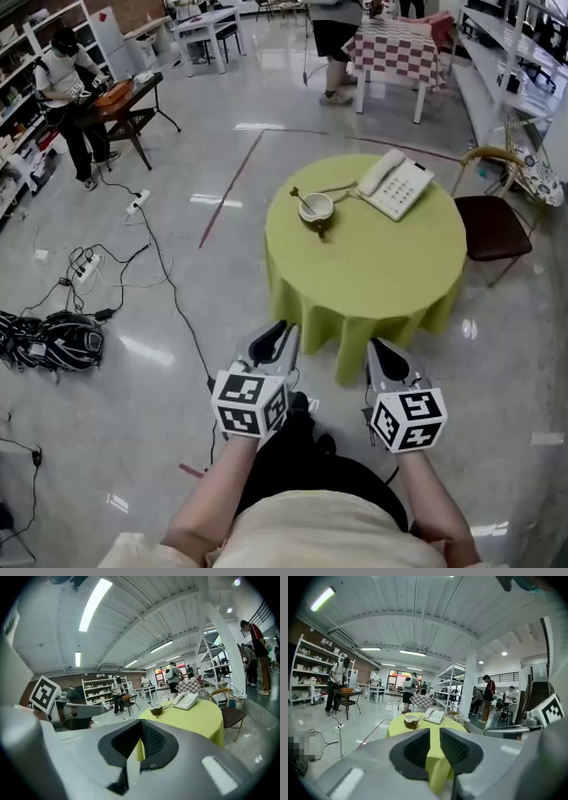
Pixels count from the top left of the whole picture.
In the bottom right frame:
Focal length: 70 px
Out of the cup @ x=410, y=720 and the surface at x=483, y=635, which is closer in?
The cup @ x=410, y=720
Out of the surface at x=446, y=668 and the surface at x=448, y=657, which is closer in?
The surface at x=448, y=657
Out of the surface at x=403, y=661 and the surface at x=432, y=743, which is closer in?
The surface at x=432, y=743
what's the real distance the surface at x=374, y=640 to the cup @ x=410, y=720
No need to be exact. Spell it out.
Twelve feet
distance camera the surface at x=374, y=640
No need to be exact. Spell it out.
Eight feet
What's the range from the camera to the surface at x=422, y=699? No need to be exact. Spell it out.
Seven feet
